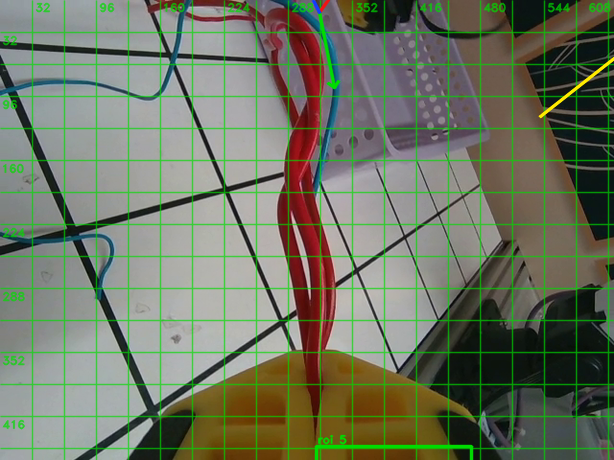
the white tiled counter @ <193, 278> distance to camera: 22.8 centimeters
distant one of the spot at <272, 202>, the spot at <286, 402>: the spot at <272, 202>
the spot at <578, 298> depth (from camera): 37.3 centimeters
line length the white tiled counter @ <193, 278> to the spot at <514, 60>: 62.4 centimeters
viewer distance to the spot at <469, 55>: 63.4 centimeters
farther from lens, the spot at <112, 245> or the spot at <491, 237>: the spot at <491, 237>
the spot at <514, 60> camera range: 59.9 centimeters
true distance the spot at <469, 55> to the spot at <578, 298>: 44.8 centimeters
